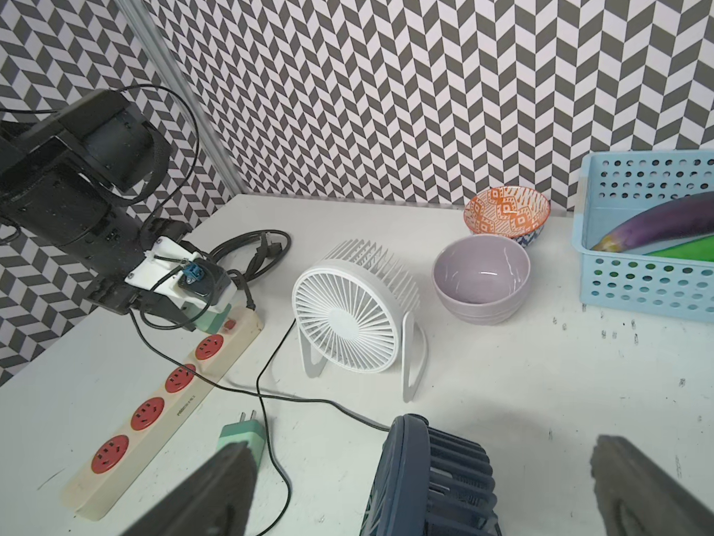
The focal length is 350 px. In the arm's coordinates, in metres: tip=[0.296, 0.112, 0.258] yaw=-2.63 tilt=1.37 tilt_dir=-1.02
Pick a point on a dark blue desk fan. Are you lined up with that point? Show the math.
Dark blue desk fan: at (434, 488)
Spot straight below the gripper: below the image
Error right in the image ≈ -0.006 m
Error up in the image ≈ 0.033 m
Image right, in the arm's axes = (cos(yaw), sin(yaw)) = (cos(-2.63), sin(-2.63)) = (-0.872, -0.490)
Image up, in the arm's axes = (-sin(yaw), cos(yaw)) = (0.490, -0.872)
Move = error right · image right + error up · image up = -0.006 · (-0.872, -0.490) + 0.033 · (0.490, -0.872) = (0.021, -0.026) m
Goal = tip + move = (0.296, 0.112) + (0.021, -0.026) = (0.317, 0.086) m
Length of the move = √(0.021² + (-0.026)²) = 0.033 m
Lined up (within 0.02 m)? 0.033 ≥ 0.02, so no
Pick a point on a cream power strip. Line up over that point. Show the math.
Cream power strip: at (156, 428)
Spot straight below the gripper: below the image
Error right in the image ≈ -0.327 m
Error up in the image ≈ 0.146 m
Image right, in the arm's axes = (cos(yaw), sin(yaw)) = (cos(-2.63), sin(-2.63)) = (-0.872, -0.490)
Image up, in the arm's axes = (-sin(yaw), cos(yaw)) = (0.490, -0.872)
Move = error right · image right + error up · image up = -0.327 · (-0.872, -0.490) + 0.146 · (0.490, -0.872) = (0.357, 0.033) m
Goal = tip + move = (0.296, 0.112) + (0.357, 0.033) = (0.653, 0.145) m
Length of the move = √(0.357² + 0.033²) = 0.359 m
Lined up to begin with (within 0.02 m)? 0.359 ≥ 0.02, so no
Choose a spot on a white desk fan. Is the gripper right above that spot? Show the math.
White desk fan: at (351, 308)
Spot straight below the gripper: below the image
Error right in the image ≈ -0.078 m
Error up in the image ≈ 0.190 m
Image right, in the arm's axes = (cos(yaw), sin(yaw)) = (cos(-2.63), sin(-2.63)) = (-0.872, -0.490)
Image up, in the arm's axes = (-sin(yaw), cos(yaw)) = (0.490, -0.872)
Move = error right · image right + error up · image up = -0.078 · (-0.872, -0.490) + 0.190 · (0.490, -0.872) = (0.161, -0.127) m
Goal = tip + move = (0.296, 0.112) + (0.161, -0.127) = (0.457, -0.015) m
Length of the move = √(0.161² + (-0.127)²) = 0.205 m
Lined up (within 0.02 m)? 0.205 ≥ 0.02, so no
